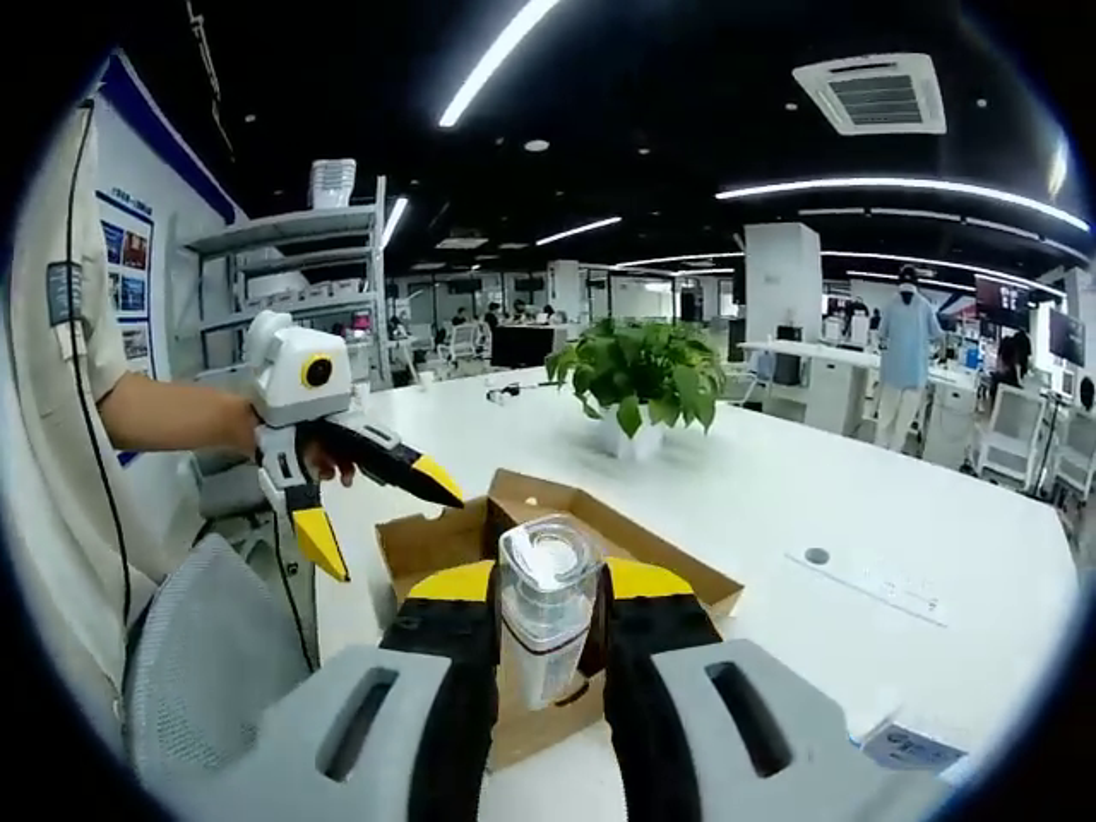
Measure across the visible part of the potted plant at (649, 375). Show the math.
Actual size ≈ 27.1 cm
Opposite edges: (598, 418), (700, 334)
Size in the image = √((700 − 598)² + (418 − 334)²) = 132 px
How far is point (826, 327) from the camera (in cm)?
408.0
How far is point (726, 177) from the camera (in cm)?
312.0
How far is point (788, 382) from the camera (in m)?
4.051
